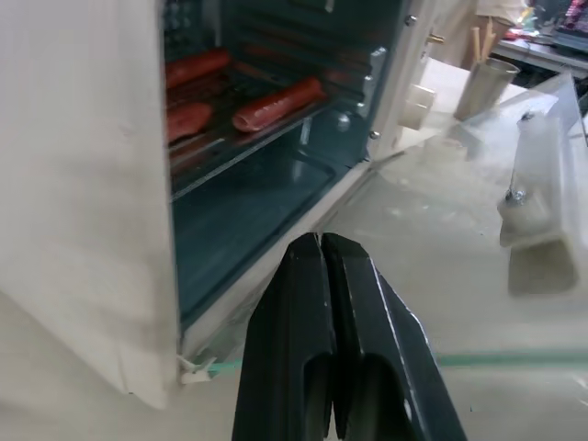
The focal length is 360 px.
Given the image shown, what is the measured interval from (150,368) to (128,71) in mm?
113

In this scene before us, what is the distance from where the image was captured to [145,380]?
0.148m

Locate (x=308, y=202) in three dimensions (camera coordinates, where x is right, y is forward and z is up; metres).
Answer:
(0.013, 0.310, 0.017)

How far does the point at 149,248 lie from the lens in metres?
0.100

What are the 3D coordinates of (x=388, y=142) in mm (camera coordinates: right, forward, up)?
(88, 337, 74)

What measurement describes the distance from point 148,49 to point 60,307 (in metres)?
0.133

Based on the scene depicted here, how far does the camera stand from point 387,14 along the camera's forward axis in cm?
26.4

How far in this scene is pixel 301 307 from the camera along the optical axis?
0.064 metres

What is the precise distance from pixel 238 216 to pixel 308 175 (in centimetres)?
9.4

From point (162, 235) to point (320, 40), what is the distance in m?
0.265

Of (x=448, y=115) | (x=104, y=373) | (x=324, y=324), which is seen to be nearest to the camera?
(x=324, y=324)

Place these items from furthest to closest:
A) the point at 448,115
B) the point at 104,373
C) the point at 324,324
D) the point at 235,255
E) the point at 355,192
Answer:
the point at 448,115 > the point at 355,192 > the point at 235,255 > the point at 104,373 > the point at 324,324

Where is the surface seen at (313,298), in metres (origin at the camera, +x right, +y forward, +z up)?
(0.004, 0.066, -0.014)

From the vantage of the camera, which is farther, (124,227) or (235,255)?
(235,255)

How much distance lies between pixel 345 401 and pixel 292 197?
0.850ft

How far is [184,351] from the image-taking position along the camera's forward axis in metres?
0.163

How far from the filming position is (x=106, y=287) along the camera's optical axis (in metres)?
0.121

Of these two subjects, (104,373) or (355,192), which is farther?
(355,192)

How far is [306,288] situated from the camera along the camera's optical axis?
0.068m

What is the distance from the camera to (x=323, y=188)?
330 millimetres

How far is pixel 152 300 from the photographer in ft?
0.369

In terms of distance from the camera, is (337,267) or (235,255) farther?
(235,255)

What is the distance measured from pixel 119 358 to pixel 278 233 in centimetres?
13.9
